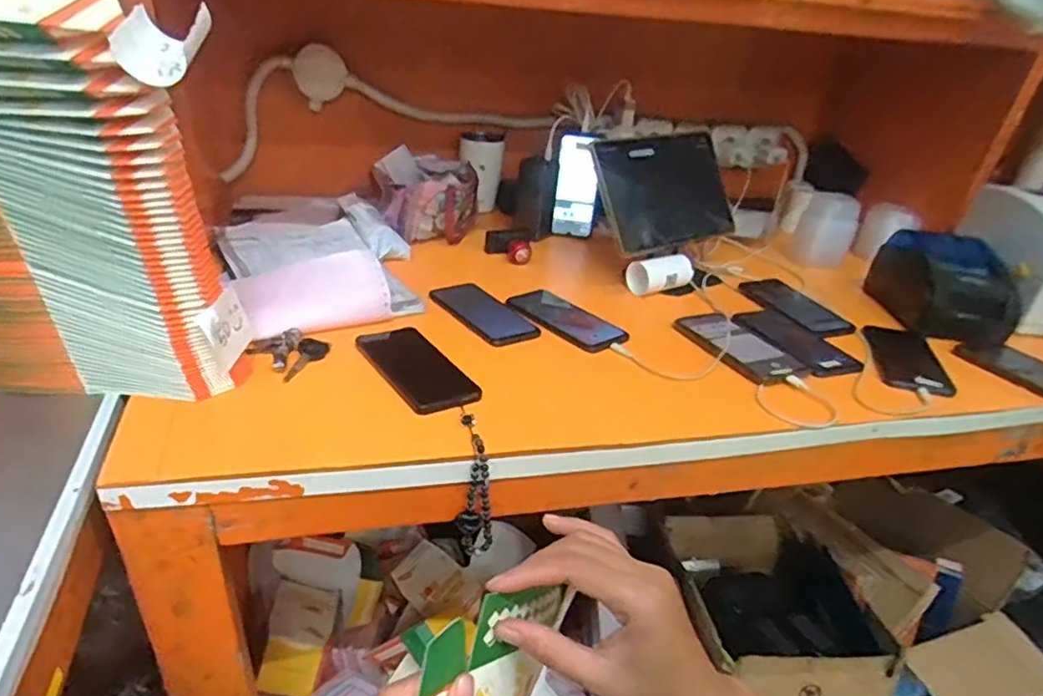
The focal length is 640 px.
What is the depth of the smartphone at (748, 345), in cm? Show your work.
Edge pixels: (673, 324), (807, 374)
Real size parallel to the image plane ~ 17.9 cm
Size in pixels = sqrt((807 - 673)**2 + (374 - 324)**2) = 143 px
Distance = focal length * real size / size in pixels = 640 * 17.9 / 143 = 80.1 cm
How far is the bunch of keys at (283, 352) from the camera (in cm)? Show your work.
Edge pixels: (247, 351), (330, 344)
Real size parallel to the image plane ~ 9.1 cm
Size in pixels = sqrt((330 - 247)**2 + (351 - 344)**2) = 83 px
Distance = focal length * real size / size in pixels = 640 * 9.1 / 83 = 70.2 cm
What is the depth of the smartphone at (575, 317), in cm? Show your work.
Edge pixels: (517, 295), (613, 345)
Real size parallel to the image plane ~ 14.1 cm
Size in pixels = sqrt((613 - 517)**2 + (345 - 295)**2) = 108 px
Distance = focal length * real size / size in pixels = 640 * 14.1 / 108 = 83.6 cm
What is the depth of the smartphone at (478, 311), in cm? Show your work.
Edge pixels: (429, 295), (540, 335)
Real size parallel to the image plane ~ 15.4 cm
Size in pixels = sqrt((540 - 429)**2 + (335 - 295)**2) = 118 px
Distance = focal length * real size / size in pixels = 640 * 15.4 / 118 = 83.5 cm
